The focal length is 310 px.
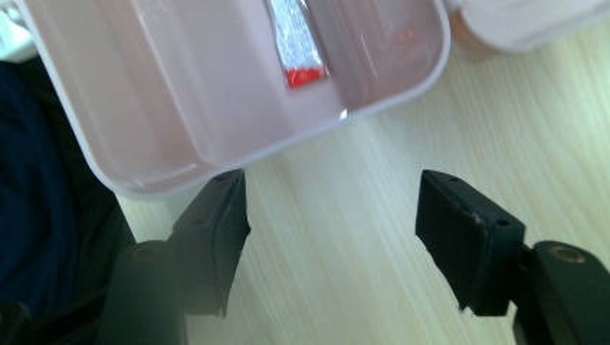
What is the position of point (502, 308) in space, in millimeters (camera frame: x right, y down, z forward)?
(46, 32, 72)

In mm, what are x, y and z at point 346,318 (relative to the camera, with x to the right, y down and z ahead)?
(36, 126, 269)

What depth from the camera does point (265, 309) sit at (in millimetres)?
266

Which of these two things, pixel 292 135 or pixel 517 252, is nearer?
pixel 517 252

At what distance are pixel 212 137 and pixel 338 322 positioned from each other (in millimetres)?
190

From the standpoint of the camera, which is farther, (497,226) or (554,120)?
(554,120)

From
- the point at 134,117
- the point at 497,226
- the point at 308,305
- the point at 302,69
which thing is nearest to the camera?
the point at 497,226

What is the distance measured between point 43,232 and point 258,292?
0.675 feet

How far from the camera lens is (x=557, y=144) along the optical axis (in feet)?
0.853

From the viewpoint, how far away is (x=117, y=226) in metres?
0.302

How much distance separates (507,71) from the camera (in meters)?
0.254

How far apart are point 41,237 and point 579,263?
0.372m

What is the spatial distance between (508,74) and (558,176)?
0.318 feet

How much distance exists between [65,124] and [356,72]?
0.286 meters

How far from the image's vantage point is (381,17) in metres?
0.243

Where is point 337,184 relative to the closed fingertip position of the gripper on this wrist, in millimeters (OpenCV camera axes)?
(18, 4, 147)

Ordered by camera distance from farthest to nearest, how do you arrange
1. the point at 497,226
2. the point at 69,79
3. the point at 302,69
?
1. the point at 302,69
2. the point at 69,79
3. the point at 497,226

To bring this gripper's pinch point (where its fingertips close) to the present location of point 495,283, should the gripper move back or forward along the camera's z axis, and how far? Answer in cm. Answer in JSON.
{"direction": "back", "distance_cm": 4.2}

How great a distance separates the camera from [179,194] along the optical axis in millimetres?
255

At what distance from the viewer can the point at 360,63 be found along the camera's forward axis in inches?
9.79

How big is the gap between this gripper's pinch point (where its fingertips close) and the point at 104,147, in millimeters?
100

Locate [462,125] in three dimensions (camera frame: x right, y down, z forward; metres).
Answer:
(0.131, -0.038, 0.258)

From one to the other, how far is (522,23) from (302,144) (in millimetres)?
203

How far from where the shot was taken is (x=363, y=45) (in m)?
0.247

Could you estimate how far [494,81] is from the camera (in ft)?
0.836

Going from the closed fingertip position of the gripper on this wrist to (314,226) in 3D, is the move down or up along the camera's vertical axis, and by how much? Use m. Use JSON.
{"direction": "down", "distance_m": 0.039}
